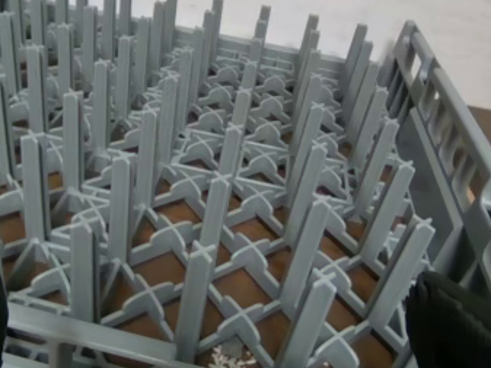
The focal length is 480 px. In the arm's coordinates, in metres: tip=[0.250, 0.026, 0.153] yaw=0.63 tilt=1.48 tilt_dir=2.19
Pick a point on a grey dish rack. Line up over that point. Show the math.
Grey dish rack: at (258, 221)
Spot straight below the gripper: below the picture
Offset right in the picture: about 0.059 m
Offset up in the picture: about 0.202 m
Picture right, in the arm's axes = (cos(yaw), sin(yaw)) = (cos(0.63), sin(0.63)) = (0.808, 0.589)
Picture up, in the arm's axes = (-sin(yaw), cos(yaw)) = (-0.589, 0.808)
Move = offset right * picture right + offset up * picture up = 0.059 * (0.808, 0.589) + 0.202 * (-0.589, 0.808) = (-0.071, 0.198) m
Target = tip + move = (0.250, 0.026) + (-0.071, 0.198) = (0.179, 0.224) m
Length of the move = sqrt((-0.071)^2 + 0.198^2) = 0.210 m
Already lined up (within 0.02 m)? 0.210 >= 0.02, so no
